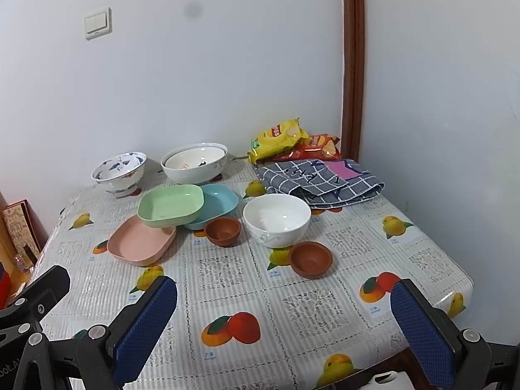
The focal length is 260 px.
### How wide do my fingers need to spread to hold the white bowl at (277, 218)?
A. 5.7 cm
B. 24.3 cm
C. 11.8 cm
C. 11.8 cm

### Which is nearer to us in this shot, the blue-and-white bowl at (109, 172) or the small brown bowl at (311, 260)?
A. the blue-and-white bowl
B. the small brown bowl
B. the small brown bowl

